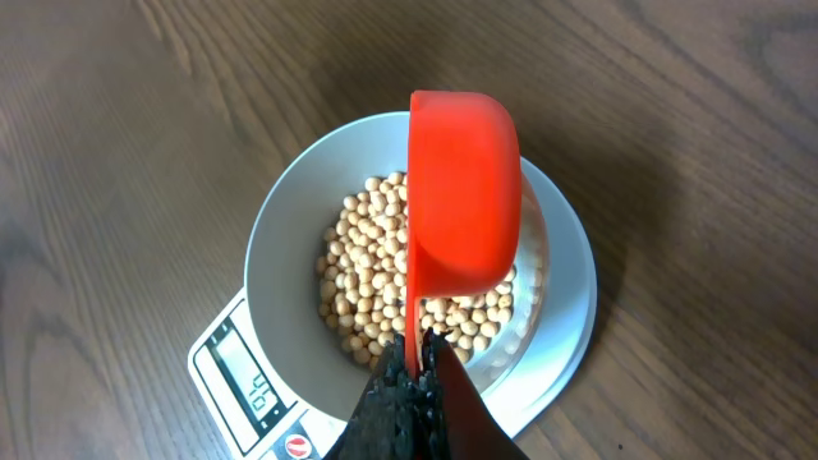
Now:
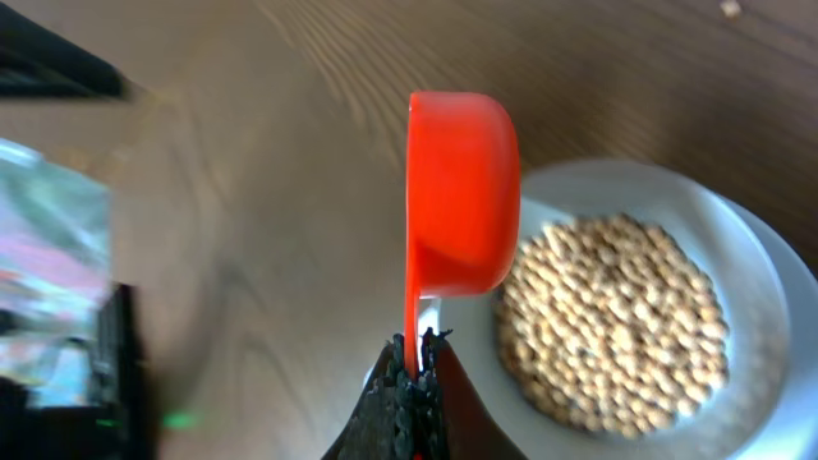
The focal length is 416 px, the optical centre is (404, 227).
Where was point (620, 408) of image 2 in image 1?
hidden
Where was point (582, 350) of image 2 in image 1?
[396, 300]
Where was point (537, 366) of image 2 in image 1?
[355, 318]
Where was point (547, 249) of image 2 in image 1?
[367, 202]
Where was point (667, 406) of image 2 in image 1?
[466, 344]
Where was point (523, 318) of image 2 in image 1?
[342, 273]
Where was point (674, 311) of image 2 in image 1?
hidden
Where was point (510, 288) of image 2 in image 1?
[332, 243]
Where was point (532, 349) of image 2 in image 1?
[350, 303]
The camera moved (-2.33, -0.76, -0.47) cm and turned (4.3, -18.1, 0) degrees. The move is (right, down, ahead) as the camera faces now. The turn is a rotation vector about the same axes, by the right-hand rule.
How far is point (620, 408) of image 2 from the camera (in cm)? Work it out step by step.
Same point in image 1: hidden, so can't triangulate
Depth by eye ≈ 16.7 cm
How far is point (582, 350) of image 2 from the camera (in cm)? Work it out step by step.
Same point in image 1: (396, 300)
Lens distortion: small
Without the rotation = (396, 300) rotated by (-4.3, 18.1, 0) degrees = (532, 337)
Parallax in x = 532 − 582 = -50 px
Pixels from centre = 532 − 404 = 128 px
Depth = (focal length × move right − pixels from centre × move ahead) / parallax = (416 × (-2.33) − 128 × (-0.47)) / (-50) = (-969.28 − (-60.16)) / (-50) = -909.12 / (-50) = 18.2 cm
